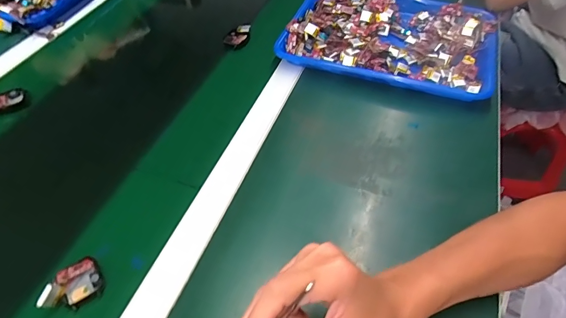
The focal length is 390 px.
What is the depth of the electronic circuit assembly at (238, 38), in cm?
67.6
